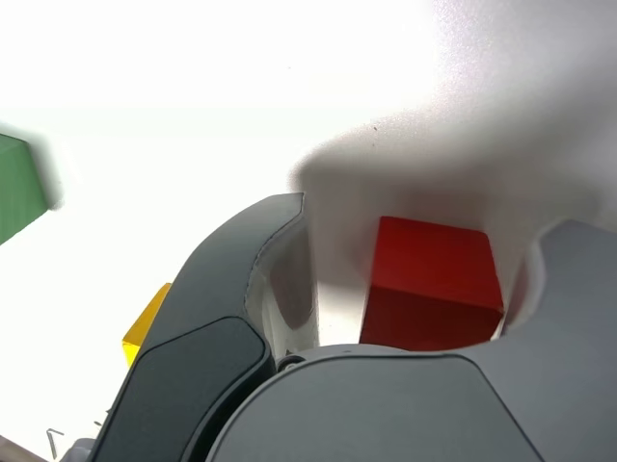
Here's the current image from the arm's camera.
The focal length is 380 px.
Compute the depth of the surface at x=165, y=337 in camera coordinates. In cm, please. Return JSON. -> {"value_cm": 7.3}
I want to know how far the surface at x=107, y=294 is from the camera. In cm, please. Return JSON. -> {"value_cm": 22.9}
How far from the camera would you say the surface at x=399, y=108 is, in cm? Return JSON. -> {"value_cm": 12.1}
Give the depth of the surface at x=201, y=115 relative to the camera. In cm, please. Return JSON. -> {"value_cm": 14.0}
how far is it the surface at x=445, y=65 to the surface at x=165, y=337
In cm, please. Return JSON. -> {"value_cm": 10.5}
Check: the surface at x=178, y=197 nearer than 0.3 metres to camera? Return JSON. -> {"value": true}
